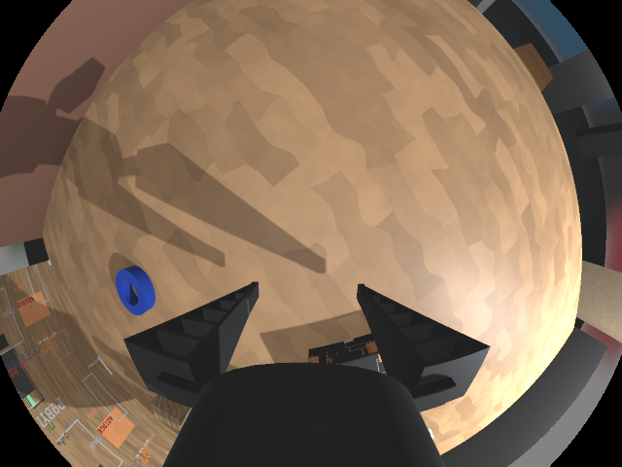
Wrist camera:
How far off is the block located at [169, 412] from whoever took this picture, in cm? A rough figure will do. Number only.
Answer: 17
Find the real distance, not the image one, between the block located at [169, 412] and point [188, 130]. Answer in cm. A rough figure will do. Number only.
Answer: 37
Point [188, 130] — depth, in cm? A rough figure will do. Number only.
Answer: 16
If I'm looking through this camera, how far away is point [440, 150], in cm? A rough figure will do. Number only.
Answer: 16
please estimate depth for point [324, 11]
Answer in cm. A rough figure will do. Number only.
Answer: 14
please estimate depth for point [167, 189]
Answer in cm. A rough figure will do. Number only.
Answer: 17
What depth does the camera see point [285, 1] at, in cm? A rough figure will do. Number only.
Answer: 14
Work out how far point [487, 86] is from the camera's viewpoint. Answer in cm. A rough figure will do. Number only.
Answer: 14
